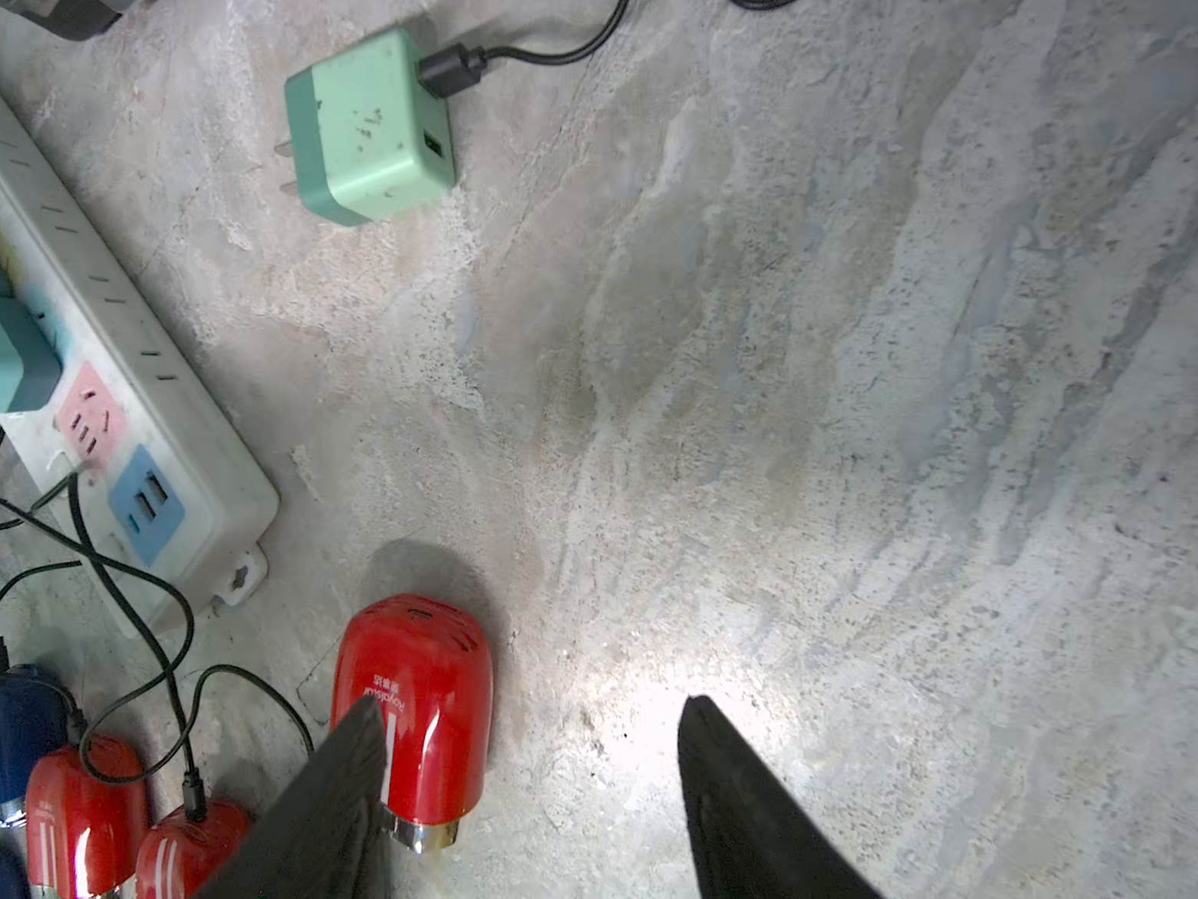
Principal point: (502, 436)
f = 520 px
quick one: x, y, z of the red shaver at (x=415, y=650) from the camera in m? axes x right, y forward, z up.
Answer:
(-0.034, 0.163, -0.064)
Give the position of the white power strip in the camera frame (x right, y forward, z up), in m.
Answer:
(-0.128, 0.193, -0.024)
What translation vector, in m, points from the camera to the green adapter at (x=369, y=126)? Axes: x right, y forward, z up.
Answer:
(-0.047, 0.158, 0.086)
